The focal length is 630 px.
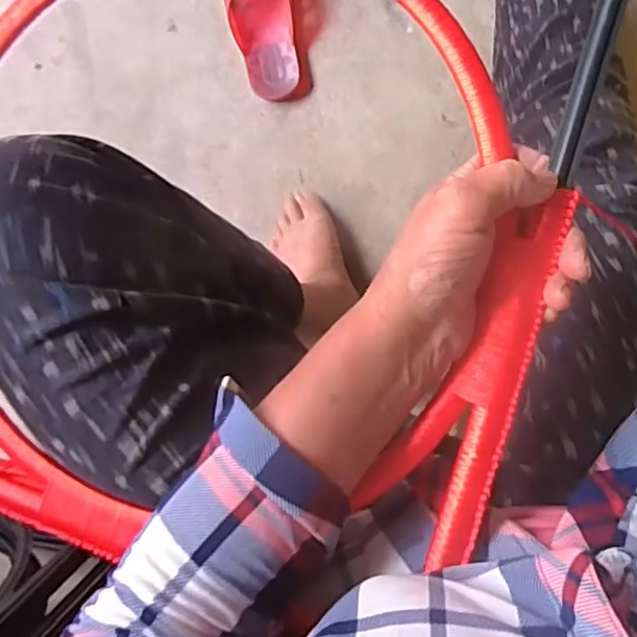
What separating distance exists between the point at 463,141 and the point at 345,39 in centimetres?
20.5

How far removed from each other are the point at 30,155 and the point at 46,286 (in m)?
0.086

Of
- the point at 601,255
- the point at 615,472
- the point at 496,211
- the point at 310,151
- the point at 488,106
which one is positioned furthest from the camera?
the point at 310,151

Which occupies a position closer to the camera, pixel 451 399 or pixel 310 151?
pixel 451 399

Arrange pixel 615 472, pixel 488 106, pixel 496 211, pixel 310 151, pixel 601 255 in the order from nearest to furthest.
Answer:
pixel 496 211
pixel 488 106
pixel 615 472
pixel 601 255
pixel 310 151

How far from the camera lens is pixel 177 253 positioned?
1.415ft

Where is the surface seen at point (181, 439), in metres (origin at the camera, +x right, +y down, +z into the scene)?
(-0.080, 0.071, 0.403)

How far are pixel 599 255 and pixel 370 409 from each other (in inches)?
9.42

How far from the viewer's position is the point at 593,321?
426mm

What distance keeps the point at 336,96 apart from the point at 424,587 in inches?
25.28

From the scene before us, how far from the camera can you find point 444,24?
1.092 ft

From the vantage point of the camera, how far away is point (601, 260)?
1.450 feet

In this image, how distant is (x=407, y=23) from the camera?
2.480 feet

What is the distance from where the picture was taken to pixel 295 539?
1.058 feet

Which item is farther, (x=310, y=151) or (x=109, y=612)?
(x=310, y=151)

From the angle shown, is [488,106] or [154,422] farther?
[154,422]

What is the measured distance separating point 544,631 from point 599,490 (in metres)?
0.107

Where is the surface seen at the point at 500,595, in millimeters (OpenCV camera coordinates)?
(89, 131, 300)

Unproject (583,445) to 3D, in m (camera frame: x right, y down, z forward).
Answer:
(0.177, 0.083, 0.402)

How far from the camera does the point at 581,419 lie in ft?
1.343

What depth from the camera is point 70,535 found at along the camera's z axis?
0.430 meters

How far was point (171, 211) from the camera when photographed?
0.445 m

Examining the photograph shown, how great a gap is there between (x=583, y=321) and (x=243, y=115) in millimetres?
556
